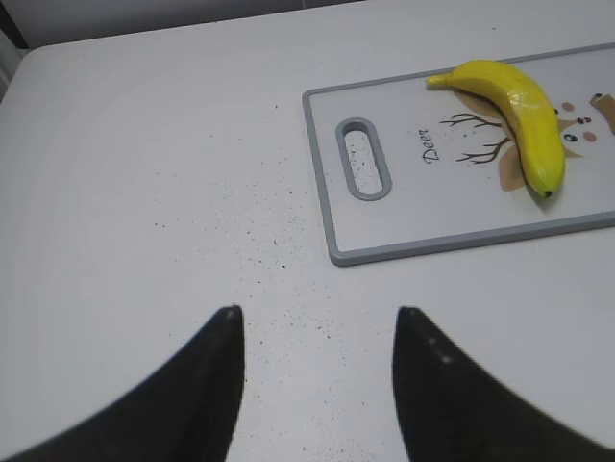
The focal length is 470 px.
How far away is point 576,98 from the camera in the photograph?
49.2 cm

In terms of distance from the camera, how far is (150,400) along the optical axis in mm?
77

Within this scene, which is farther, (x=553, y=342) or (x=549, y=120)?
(x=549, y=120)

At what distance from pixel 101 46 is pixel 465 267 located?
0.550 m

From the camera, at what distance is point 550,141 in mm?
421

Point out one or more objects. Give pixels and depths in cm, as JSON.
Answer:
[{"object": "cutting board", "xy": [384, 236], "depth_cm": 40.9}]

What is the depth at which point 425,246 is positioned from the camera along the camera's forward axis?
395 mm

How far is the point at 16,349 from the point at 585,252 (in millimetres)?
462

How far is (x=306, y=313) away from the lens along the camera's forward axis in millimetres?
374

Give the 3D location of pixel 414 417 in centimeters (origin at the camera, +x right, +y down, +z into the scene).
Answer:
(2.2, 4.2, 10.1)

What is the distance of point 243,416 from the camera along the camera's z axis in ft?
1.086

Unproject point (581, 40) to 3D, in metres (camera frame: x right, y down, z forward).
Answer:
(0.316, -0.205, 0.553)

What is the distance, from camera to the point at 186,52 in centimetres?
61.2

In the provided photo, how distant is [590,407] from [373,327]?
0.494 feet

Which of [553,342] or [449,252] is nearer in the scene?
[553,342]

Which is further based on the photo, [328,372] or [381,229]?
[381,229]

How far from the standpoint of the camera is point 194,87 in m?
0.566

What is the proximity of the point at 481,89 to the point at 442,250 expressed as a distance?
19.3cm
